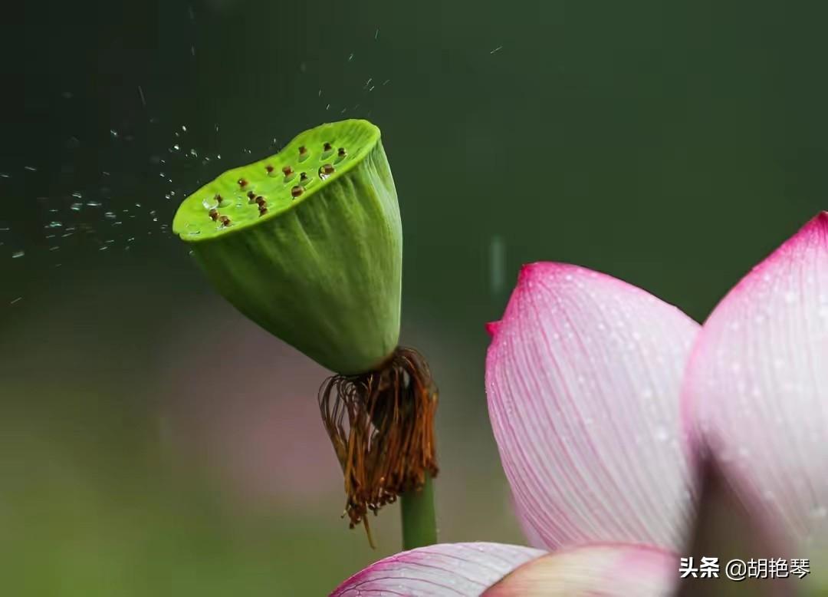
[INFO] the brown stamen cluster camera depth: 16.8 inches
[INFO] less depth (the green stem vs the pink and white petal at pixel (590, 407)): the pink and white petal
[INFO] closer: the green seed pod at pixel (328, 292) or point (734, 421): point (734, 421)
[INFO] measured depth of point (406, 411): 16.8 inches
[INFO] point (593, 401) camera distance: 12.4 inches
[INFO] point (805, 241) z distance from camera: 12.7 inches
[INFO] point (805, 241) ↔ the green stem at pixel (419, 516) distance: 5.8 inches
